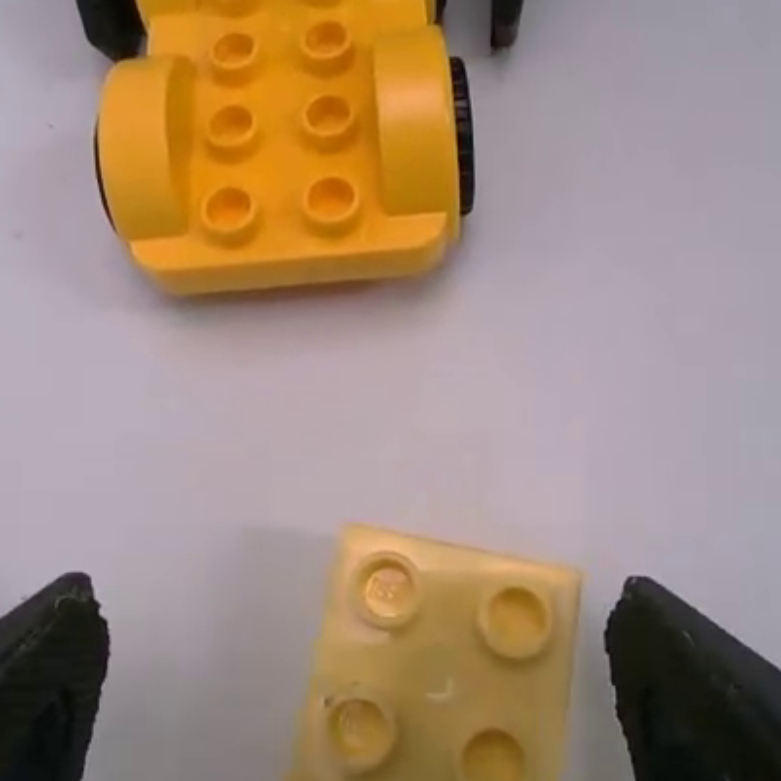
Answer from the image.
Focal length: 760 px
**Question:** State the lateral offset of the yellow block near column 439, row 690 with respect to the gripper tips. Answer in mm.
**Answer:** Compared with the fingertips, the yellow block near column 439, row 690 sits off to the side by 10 millimeters right.

